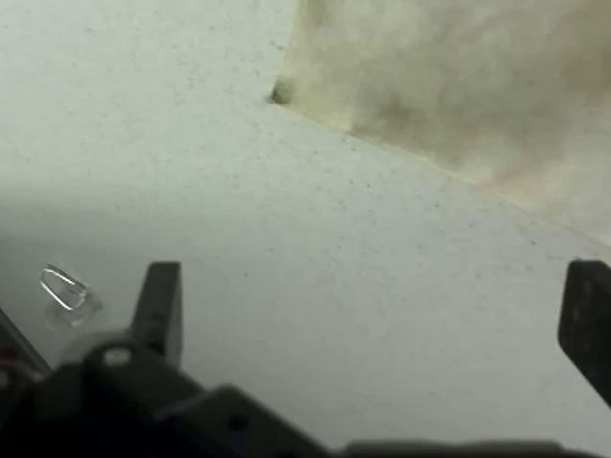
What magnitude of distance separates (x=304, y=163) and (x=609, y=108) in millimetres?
153

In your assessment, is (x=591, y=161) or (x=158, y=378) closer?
(x=158, y=378)

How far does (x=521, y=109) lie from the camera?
0.968 feet

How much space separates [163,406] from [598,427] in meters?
0.38

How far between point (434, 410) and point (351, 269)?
13.1 centimetres

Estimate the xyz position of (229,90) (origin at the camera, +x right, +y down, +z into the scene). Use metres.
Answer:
(-0.040, -0.073, 0.366)

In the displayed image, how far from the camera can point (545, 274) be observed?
1.165 feet

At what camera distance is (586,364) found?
15.7 cm

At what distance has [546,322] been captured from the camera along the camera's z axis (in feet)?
1.25

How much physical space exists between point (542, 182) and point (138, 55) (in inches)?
8.54

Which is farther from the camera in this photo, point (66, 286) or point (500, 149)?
point (66, 286)

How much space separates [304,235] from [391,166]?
90mm

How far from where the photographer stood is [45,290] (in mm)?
687

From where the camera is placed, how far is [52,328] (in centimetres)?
75.4

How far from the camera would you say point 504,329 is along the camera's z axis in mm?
398

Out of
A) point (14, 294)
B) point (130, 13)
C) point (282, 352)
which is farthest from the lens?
point (14, 294)

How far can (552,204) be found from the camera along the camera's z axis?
0.32 m

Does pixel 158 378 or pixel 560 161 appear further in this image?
pixel 560 161

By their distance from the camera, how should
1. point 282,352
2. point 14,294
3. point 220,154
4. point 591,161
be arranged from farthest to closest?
point 14,294 → point 282,352 → point 220,154 → point 591,161

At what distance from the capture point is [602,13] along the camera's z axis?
25.3cm

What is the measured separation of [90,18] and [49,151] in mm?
150

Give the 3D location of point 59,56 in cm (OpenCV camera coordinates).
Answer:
(-15.0, -10.5, 41.3)

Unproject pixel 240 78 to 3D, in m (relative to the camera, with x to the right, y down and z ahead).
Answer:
(-0.034, -0.077, 0.356)
